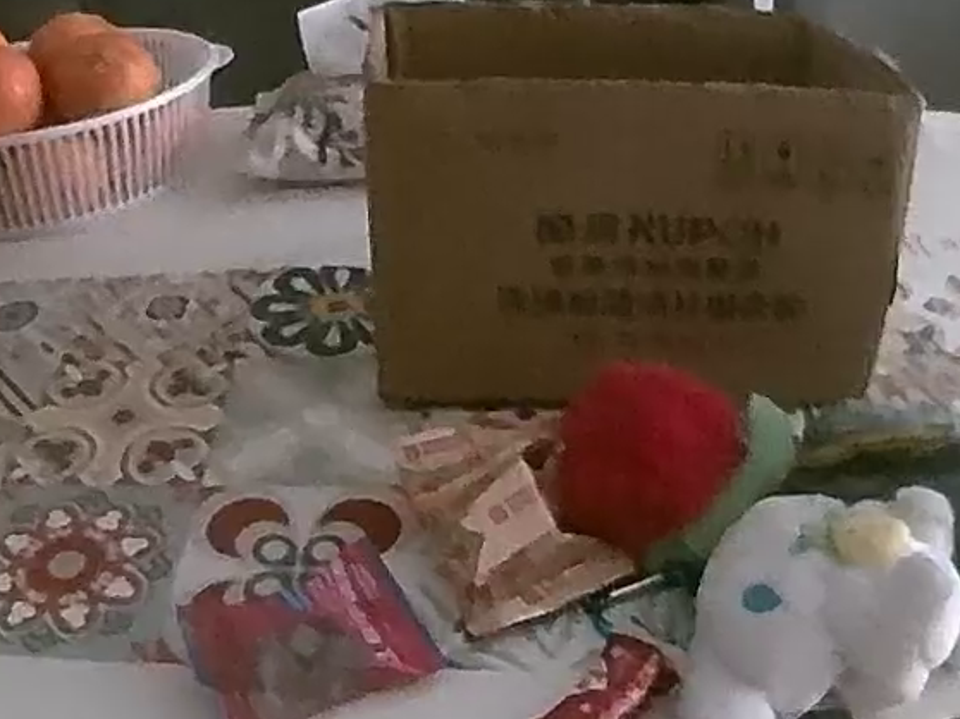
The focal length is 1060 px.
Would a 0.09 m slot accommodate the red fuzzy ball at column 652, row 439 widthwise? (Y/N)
Y

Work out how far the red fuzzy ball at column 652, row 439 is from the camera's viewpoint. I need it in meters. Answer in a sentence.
The depth of the red fuzzy ball at column 652, row 439 is 0.363 m.

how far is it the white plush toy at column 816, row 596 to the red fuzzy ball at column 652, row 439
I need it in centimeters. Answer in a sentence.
The vector from the white plush toy at column 816, row 596 to the red fuzzy ball at column 652, row 439 has a length of 8.5 cm.

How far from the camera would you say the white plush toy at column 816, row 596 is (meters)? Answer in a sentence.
Measured from the camera, the white plush toy at column 816, row 596 is 0.304 m away.

